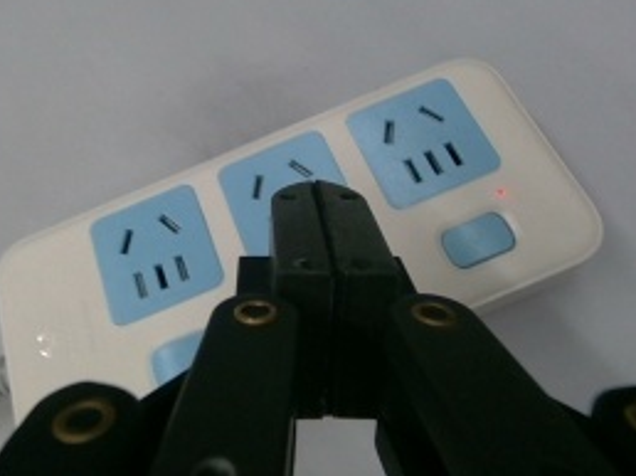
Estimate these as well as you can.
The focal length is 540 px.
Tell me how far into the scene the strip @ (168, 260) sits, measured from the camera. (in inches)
Estimated at 6.0 in.

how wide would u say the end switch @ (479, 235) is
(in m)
Just about 0.012 m.

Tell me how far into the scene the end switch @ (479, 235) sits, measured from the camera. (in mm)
Maybe 144 mm.

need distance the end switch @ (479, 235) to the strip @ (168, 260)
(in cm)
Estimated: 8.6 cm.

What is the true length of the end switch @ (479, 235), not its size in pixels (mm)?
Best guess, 19 mm.

